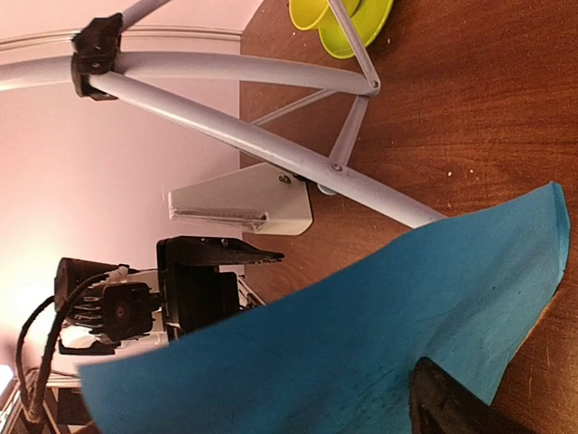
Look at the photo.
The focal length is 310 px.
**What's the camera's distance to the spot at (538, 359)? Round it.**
0.15m

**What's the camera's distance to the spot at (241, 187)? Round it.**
0.43m

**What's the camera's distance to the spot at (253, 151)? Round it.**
0.15m

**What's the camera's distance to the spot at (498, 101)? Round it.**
0.17m

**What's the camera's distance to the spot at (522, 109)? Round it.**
0.16m

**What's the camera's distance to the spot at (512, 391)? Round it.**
0.16m

